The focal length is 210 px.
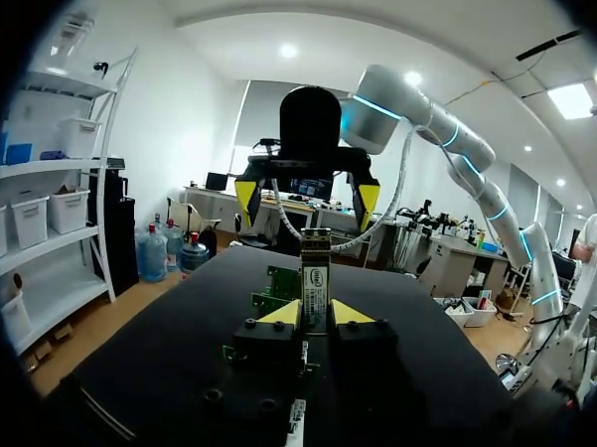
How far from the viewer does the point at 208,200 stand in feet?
10.375

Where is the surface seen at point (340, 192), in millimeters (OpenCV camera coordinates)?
(597, -452, 2946)

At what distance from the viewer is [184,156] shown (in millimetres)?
2306

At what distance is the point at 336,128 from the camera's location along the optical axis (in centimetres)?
21.5

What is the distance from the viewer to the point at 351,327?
0.260ft

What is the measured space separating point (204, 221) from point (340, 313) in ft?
7.144

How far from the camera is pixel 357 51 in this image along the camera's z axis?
5.146 feet

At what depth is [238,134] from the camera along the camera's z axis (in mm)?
2981

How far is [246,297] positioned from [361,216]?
355mm

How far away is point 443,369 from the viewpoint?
0.239 metres

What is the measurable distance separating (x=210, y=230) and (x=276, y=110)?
2.021 m

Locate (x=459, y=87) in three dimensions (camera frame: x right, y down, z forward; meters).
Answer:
(1.775, -1.552, 1.445)

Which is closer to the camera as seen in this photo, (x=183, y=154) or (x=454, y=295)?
(x=454, y=295)

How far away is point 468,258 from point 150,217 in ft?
11.025

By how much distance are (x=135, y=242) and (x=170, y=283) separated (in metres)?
0.470

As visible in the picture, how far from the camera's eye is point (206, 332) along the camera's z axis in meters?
0.294

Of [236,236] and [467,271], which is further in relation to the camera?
[236,236]

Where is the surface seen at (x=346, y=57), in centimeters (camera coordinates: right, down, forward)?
(48.7, -185.9, 173.9)

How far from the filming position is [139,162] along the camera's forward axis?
157.3 cm

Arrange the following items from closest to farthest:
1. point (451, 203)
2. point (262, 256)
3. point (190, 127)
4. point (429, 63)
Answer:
point (262, 256)
point (429, 63)
point (190, 127)
point (451, 203)

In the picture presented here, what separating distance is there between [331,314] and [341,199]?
2945 millimetres

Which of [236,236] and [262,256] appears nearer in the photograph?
[262,256]

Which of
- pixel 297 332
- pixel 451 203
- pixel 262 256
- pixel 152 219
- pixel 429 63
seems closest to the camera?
pixel 297 332
